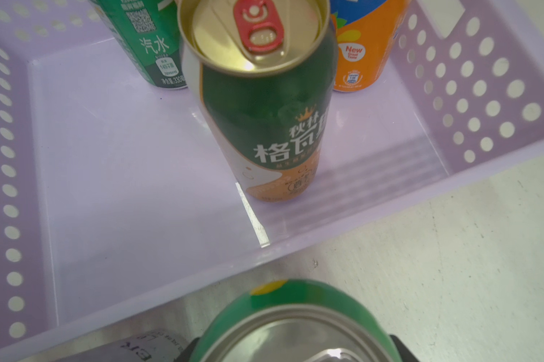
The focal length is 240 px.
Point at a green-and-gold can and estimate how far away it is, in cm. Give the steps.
Location: (265, 123)
Endpoints: (189, 87), (333, 87)
Size in pixels = 333 - 189 = 144 px
Physical size ≈ 5.7 cm
Depth = focal length × physical size / size in pixels = 240 × 5.7 / 144 = 9.5 cm
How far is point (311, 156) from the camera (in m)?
0.14
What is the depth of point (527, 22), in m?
0.13
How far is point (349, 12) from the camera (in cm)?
14.5
